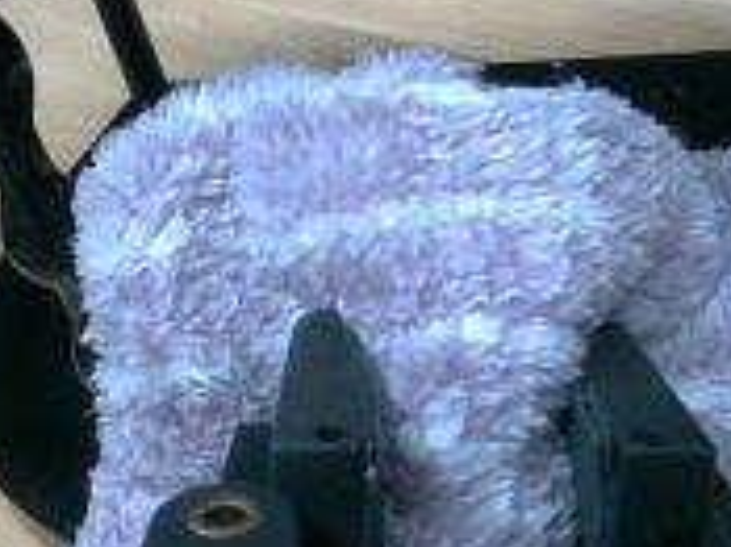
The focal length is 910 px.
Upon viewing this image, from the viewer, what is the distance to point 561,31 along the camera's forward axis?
40.2 cm

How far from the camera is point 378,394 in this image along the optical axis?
0.09 meters

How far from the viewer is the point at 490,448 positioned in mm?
90

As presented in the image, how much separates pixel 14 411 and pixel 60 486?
0.04 meters

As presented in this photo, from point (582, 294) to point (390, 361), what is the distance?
0.02 meters

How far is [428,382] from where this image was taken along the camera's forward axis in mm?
94

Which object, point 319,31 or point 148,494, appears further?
point 319,31

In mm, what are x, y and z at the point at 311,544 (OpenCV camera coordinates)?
(-5, 24, 78)

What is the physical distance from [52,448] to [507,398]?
0.19 m

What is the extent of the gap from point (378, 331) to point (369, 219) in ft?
0.05

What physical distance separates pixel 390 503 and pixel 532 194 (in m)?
0.04

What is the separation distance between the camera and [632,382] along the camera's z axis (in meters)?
0.09

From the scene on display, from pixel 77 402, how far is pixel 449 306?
0.615 feet

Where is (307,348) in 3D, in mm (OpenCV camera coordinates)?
(-6, 8, 97)

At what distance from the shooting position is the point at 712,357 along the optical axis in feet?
0.41

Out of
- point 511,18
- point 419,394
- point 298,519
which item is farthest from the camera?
point 511,18

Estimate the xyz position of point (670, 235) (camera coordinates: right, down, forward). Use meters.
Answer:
(0.038, -0.005, 0.114)

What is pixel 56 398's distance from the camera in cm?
26.3

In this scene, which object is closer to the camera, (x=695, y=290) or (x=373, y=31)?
(x=695, y=290)

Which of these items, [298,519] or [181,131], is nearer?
[298,519]

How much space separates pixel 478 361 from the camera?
0.09 meters

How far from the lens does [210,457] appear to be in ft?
0.38

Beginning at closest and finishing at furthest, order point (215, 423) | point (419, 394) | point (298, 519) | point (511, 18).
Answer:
point (298, 519), point (419, 394), point (215, 423), point (511, 18)
